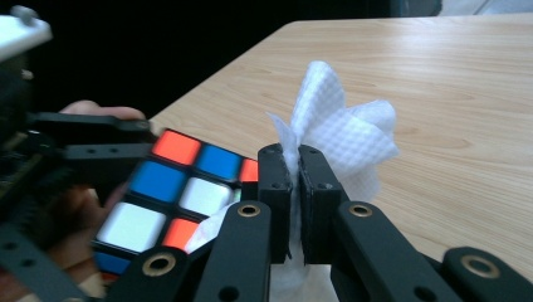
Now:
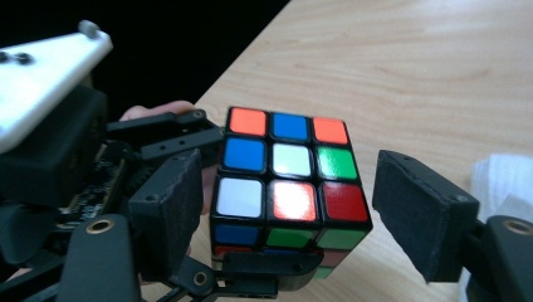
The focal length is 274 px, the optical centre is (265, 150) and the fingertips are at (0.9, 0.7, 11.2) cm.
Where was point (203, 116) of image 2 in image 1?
[147, 128]
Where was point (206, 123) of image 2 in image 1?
[149, 136]
